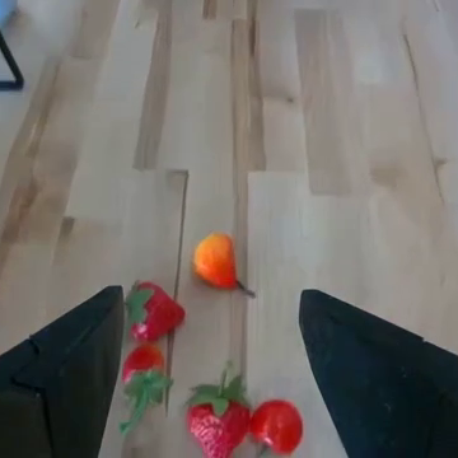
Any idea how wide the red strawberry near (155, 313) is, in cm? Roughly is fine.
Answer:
3cm
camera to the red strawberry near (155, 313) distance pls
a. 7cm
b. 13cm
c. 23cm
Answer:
c.
